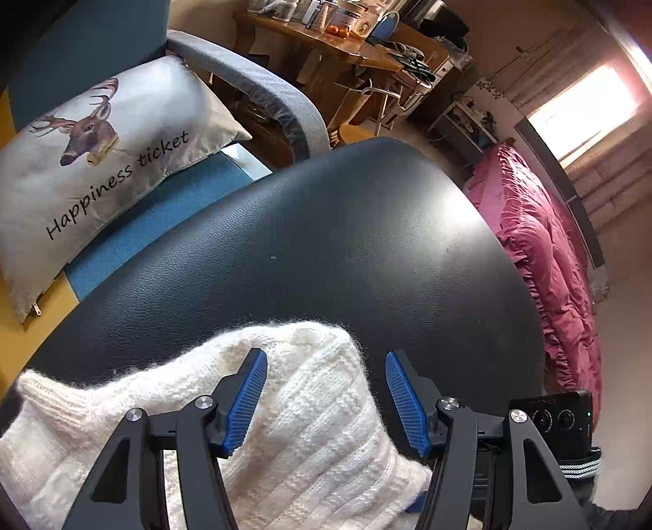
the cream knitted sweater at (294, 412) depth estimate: 12.1 cm
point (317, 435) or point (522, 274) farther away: point (522, 274)
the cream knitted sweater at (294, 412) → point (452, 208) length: 35.6 cm
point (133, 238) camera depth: 29.5 cm
